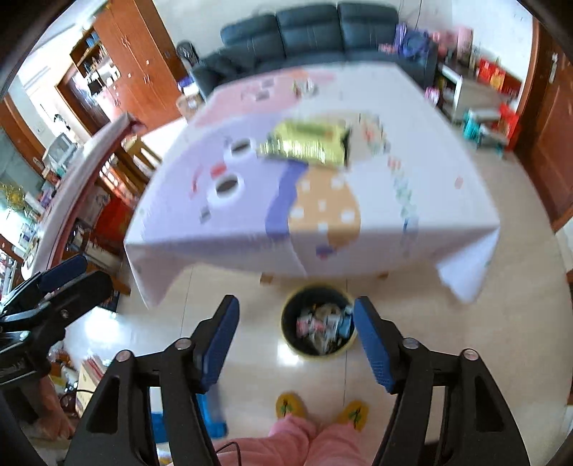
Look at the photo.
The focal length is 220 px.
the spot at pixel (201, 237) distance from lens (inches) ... 14
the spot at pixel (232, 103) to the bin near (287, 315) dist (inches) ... 30
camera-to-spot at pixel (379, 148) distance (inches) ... 15
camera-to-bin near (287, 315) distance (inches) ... 32
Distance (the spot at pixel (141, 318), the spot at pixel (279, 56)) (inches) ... 104
